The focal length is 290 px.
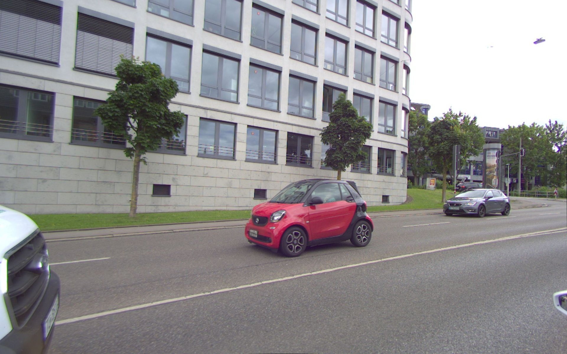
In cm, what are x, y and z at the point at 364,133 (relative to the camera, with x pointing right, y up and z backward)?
(448, 250, -1642)

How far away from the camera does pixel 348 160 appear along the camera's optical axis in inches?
669

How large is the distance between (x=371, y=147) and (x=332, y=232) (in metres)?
17.0

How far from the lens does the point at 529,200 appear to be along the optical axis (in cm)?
2536

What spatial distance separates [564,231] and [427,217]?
14.9 feet

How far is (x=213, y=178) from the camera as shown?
15.6 m

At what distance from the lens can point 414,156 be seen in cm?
4991

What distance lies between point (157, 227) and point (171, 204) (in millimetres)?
5519

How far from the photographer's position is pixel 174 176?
576 inches

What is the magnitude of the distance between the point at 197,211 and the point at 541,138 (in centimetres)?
6581

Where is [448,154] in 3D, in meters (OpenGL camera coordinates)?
(12.46, 1.85, -22.28)

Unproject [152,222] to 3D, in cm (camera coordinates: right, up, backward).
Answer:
(-478, -149, -1041)

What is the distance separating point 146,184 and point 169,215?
3.06 metres

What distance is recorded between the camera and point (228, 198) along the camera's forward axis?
16.1 metres

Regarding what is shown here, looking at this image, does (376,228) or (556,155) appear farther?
(556,155)

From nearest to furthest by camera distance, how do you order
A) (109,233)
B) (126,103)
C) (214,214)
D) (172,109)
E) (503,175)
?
(109,233), (126,103), (214,214), (172,109), (503,175)

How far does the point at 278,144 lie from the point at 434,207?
35.1 feet

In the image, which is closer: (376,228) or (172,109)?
(376,228)

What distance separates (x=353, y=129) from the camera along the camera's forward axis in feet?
53.7

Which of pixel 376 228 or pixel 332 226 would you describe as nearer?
pixel 332 226

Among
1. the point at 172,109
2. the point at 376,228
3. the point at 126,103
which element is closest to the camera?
the point at 376,228

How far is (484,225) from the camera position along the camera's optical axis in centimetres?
1019

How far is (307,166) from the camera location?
1882 cm
